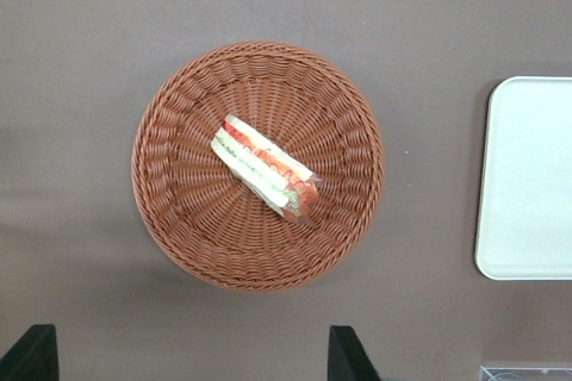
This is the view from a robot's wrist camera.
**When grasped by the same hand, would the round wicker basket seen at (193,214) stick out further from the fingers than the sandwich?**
yes

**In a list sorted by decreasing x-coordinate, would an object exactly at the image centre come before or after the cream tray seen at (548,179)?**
after

